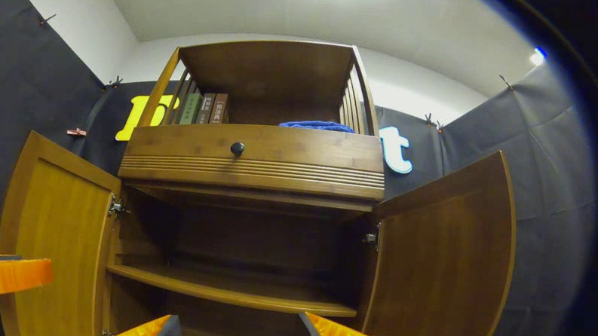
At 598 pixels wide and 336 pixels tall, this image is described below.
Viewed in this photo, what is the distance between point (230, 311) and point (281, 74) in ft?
3.400

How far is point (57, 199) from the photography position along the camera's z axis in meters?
0.238

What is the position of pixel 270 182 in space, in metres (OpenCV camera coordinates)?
(-0.053, 0.031, 0.445)

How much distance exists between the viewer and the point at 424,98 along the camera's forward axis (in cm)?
175.2

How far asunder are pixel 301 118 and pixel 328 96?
6.41 inches

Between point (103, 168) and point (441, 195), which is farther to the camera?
point (103, 168)

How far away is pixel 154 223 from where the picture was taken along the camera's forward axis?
58.1 centimetres

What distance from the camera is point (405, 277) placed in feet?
0.986

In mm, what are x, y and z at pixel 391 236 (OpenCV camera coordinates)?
(163, 123, 379)

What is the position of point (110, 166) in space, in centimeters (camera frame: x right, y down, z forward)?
(-86.0, -4.9, 87.3)

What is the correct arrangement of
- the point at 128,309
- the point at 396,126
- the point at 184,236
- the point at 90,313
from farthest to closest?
the point at 396,126 > the point at 184,236 > the point at 128,309 > the point at 90,313

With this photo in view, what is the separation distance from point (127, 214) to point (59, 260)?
0.758 feet

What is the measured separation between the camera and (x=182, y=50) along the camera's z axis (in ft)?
2.450

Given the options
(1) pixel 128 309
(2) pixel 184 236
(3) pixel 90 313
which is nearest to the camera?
(3) pixel 90 313

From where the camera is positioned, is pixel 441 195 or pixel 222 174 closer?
pixel 441 195

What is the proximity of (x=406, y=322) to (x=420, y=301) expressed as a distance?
0.140ft

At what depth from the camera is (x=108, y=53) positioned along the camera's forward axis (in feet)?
5.406

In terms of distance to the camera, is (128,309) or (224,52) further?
(224,52)

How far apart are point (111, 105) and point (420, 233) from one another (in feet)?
4.908

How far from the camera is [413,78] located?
6.307 feet

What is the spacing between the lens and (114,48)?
5.610 ft

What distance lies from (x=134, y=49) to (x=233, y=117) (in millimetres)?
2361

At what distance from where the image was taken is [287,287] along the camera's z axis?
591 mm
